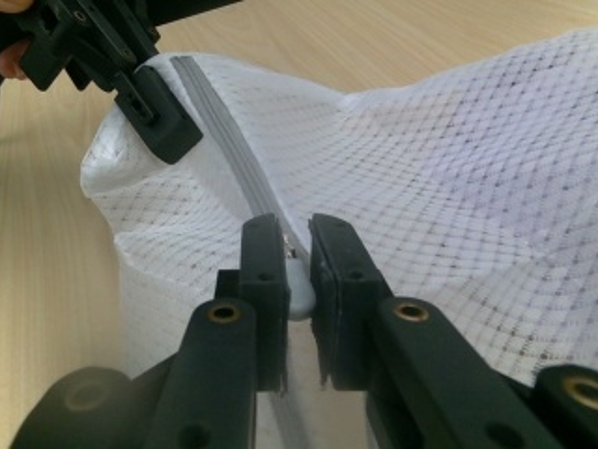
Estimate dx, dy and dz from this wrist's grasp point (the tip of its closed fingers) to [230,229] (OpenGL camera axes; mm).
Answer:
(-24, 5, -41)

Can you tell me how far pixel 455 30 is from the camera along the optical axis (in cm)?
36.3

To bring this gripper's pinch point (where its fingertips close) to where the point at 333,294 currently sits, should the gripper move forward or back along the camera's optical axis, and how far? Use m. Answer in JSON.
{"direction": "back", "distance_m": 0.035}

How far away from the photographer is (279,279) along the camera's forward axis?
2.99 inches

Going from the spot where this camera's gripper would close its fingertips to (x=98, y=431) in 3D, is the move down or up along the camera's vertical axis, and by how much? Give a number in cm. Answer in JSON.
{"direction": "down", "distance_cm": 1.9}

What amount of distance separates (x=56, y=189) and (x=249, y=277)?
0.833ft

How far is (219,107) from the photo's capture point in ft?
0.50

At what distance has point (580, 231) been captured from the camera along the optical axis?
0.18 metres

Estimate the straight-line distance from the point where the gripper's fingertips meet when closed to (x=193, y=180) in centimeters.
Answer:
7.0

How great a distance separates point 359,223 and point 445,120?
9.6cm

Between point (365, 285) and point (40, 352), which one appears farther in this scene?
point (40, 352)

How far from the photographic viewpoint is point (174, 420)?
1.86 inches

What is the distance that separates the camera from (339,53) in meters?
0.36

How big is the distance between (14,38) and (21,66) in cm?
2.0

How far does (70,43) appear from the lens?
5.41 inches

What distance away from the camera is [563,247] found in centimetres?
18.4

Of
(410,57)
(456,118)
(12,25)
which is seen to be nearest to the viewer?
(12,25)

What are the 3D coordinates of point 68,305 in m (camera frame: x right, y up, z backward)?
(-0.126, -0.044, -0.210)

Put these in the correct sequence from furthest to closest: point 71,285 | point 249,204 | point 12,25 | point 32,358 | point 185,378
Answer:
point 71,285 → point 32,358 → point 12,25 → point 249,204 → point 185,378

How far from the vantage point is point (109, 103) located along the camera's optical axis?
0.34 m

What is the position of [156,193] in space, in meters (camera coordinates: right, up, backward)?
(-0.060, 0.013, -0.166)

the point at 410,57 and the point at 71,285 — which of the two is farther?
the point at 410,57

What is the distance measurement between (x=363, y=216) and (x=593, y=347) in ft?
0.33

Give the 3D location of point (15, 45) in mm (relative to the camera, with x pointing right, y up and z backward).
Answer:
(-124, 79, -165)

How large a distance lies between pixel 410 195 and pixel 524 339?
85mm

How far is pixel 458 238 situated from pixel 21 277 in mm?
239
